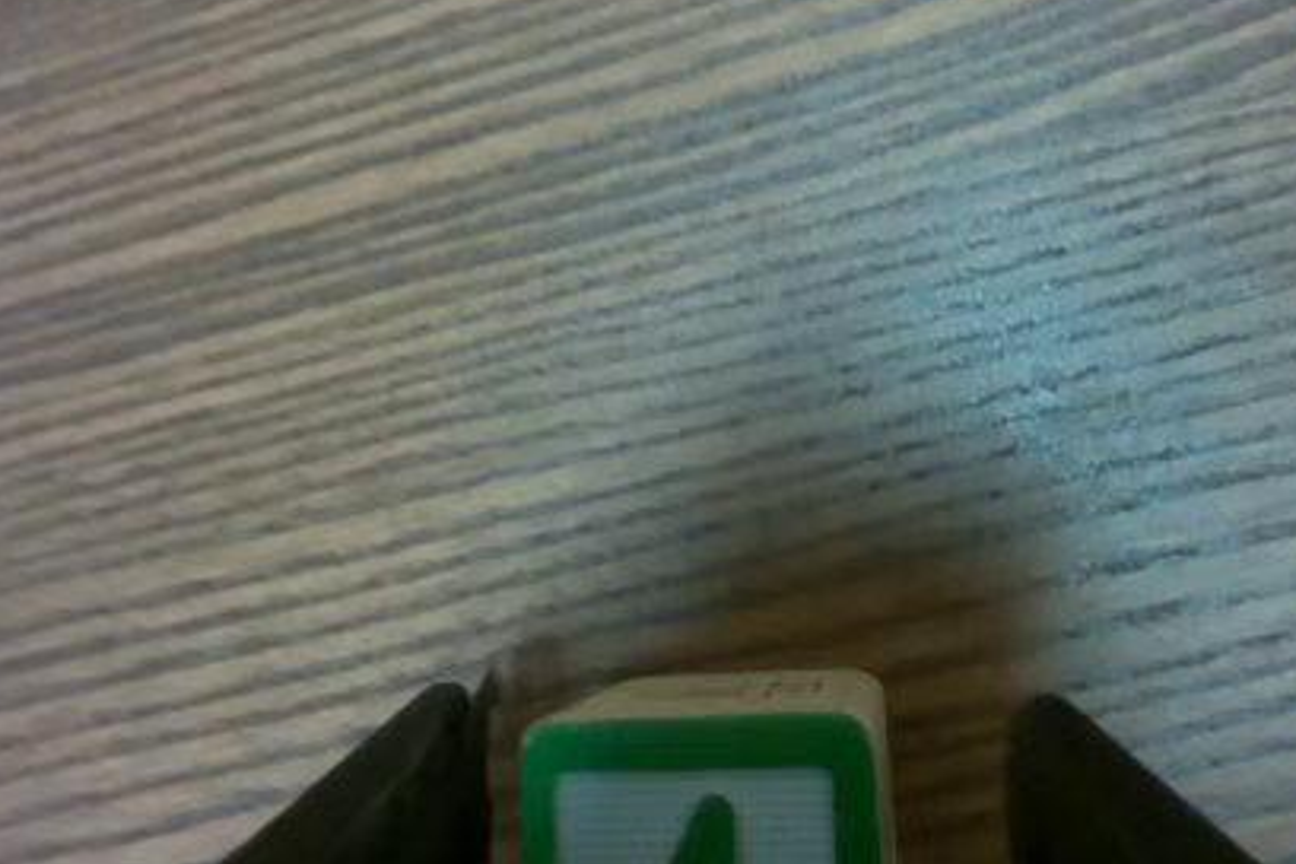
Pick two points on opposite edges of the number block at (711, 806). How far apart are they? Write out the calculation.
Real span ≈ 3.0 cm
Edges: (522, 806), (887, 806)
Apparent span = 887 − 522 = 365 px
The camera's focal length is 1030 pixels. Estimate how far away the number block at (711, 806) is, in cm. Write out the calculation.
Distance = focal length × real span ÷ apparent span = 1030 × 3.0 ÷ 365 = 8.5 cm
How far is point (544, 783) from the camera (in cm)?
8.4
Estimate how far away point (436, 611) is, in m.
0.12
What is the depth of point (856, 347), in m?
0.12
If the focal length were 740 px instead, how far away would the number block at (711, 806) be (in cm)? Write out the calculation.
Distance = focal length × real span ÷ apparent span = 740 × 3.0 ÷ 365 = 6.1 cm
